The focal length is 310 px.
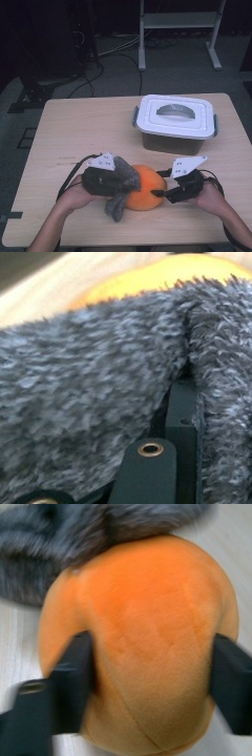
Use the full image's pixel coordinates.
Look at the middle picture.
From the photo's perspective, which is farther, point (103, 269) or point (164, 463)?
point (103, 269)

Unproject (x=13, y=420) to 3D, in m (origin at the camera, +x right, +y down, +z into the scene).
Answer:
(-0.035, 0.013, 0.109)

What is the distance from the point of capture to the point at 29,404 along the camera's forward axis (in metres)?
0.10

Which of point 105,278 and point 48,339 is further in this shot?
point 105,278

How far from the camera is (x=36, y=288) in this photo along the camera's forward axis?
0.902 feet

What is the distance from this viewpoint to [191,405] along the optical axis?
3.25 inches

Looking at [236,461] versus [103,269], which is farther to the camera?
[103,269]

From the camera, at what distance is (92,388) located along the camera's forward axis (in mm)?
109

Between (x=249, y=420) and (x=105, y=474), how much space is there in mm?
46

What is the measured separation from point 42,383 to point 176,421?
3.8 cm

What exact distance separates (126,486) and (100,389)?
48 mm

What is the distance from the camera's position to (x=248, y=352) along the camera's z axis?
8.5 centimetres

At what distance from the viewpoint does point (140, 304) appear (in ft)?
0.31

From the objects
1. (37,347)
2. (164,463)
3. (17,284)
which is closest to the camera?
(164,463)

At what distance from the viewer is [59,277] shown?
284mm

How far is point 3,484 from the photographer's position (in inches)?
3.57

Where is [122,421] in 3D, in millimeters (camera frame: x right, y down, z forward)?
(-1, 13, 95)

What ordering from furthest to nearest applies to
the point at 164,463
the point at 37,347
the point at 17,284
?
1. the point at 17,284
2. the point at 37,347
3. the point at 164,463

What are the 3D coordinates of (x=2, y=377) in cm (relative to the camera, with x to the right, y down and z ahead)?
(-3.1, 0.0, 8.9)

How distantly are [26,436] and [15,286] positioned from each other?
0.661 feet

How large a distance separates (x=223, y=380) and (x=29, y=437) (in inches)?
2.26

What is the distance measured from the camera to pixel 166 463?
6.6 centimetres

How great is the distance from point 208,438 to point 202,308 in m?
0.04
